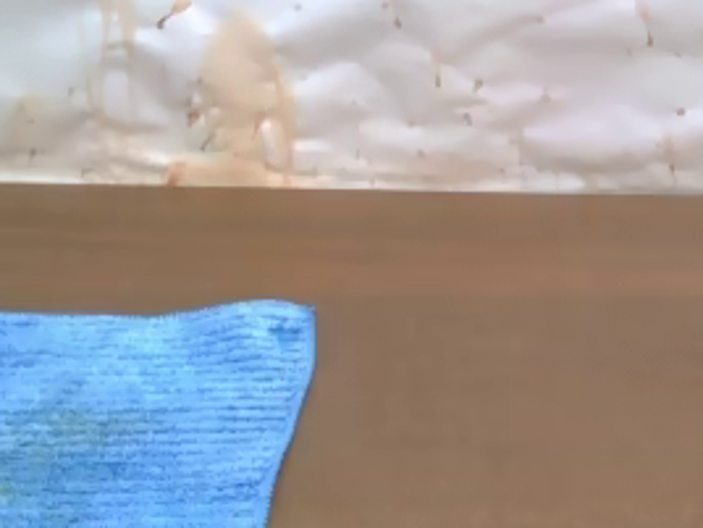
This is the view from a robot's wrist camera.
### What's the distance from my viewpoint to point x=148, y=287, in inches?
20.2 in

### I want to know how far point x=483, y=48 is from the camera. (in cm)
58.7 cm

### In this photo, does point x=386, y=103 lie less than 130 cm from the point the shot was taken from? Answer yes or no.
yes

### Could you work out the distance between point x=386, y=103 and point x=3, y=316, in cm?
27.8 cm

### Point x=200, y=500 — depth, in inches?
14.0 in

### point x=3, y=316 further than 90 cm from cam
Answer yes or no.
no

